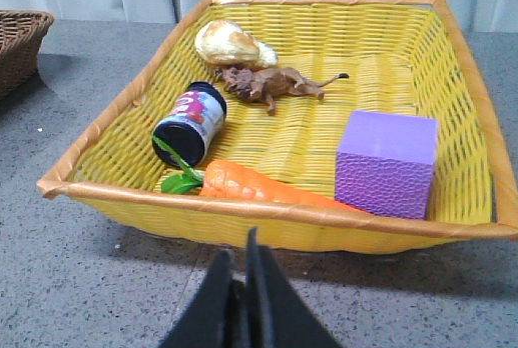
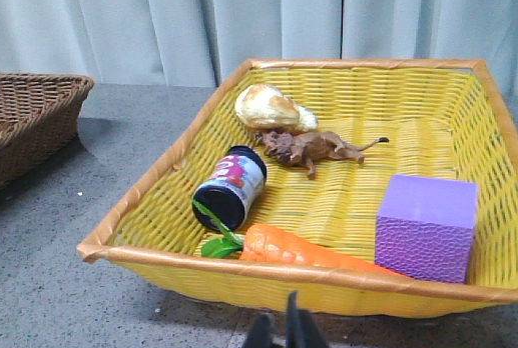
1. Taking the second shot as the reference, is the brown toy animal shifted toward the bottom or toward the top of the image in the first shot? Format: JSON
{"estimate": "toward the top"}
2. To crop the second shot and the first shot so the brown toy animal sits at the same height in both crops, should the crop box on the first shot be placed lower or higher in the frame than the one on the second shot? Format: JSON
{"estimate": "higher"}
